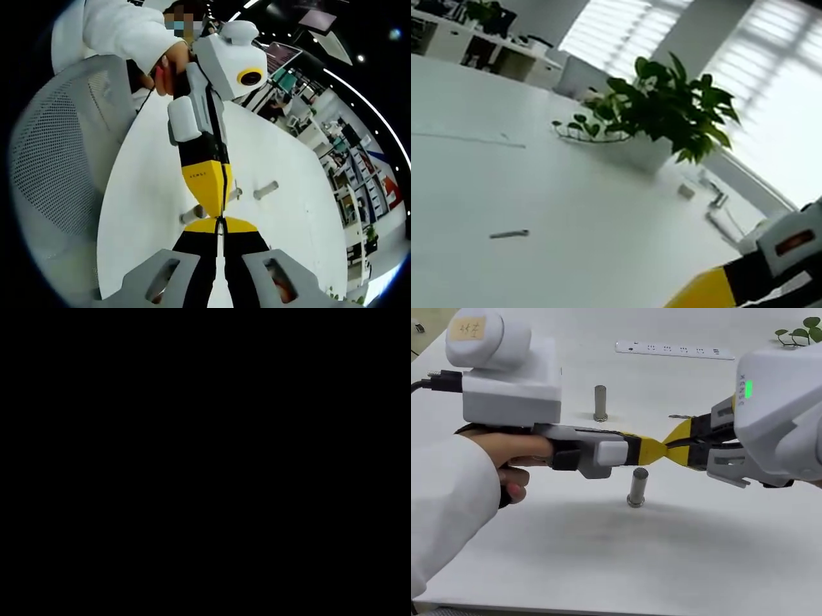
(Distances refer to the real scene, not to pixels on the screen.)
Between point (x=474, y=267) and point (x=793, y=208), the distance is 2.272 m.
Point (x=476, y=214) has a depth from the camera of 0.297 m.
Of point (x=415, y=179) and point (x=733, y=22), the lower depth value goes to point (x=415, y=179).
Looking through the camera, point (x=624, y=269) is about 0.353 m away.
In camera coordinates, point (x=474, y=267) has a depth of 0.229 m.
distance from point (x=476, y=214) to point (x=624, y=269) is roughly 0.203 m
